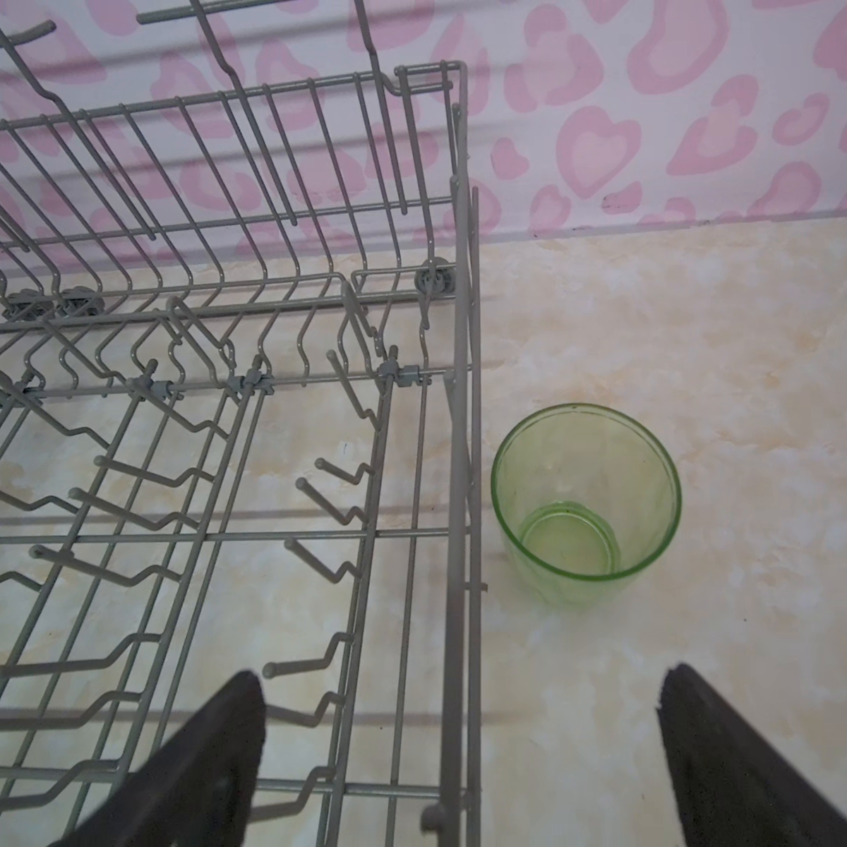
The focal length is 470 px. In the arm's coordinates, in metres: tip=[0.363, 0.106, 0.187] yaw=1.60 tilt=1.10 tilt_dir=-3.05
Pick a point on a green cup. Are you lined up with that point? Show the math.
Green cup: at (595, 521)
Spot straight below the gripper: (458, 706)
Offset right in the image ≈ 0.068 m
Offset up in the image ≈ 0.112 m
Image right, in the arm's axes = (cos(yaw), sin(yaw)) = (cos(1.60), sin(1.60)) = (-0.029, 1.000)
Image up, in the arm's axes = (-sin(yaw), cos(yaw)) = (-1.000, -0.029)
Move = offset right × image right + offset up × image up = 0.068 × (-0.029, 1.000) + 0.112 × (-1.000, -0.029) = (-0.114, 0.065) m
Target = tip + move = (0.363, 0.106) + (-0.114, 0.065) = (0.249, 0.171) m
Distance to move = √((-0.114)² + 0.065²) = 0.131 m
Lined up (within 0.02 m)? 0.131 ≥ 0.02, so no
